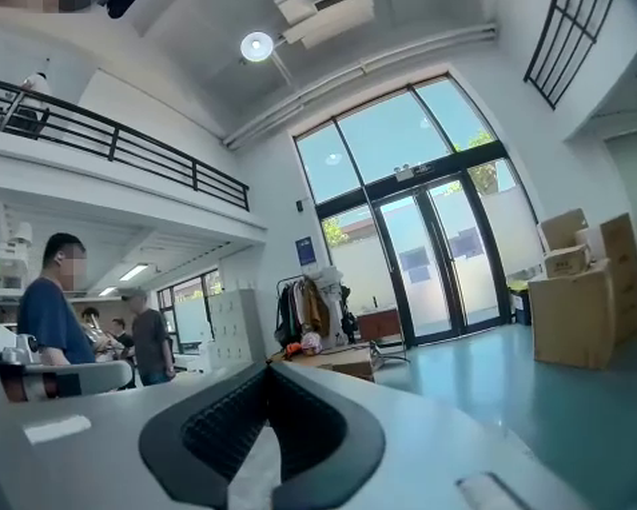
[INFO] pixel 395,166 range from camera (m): 3.24
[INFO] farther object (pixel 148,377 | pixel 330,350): pixel 330,350
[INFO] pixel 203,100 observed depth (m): 3.05
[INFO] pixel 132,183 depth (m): 1.40
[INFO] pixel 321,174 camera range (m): 3.67
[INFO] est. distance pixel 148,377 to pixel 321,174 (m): 3.91
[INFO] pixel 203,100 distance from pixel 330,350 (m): 4.90
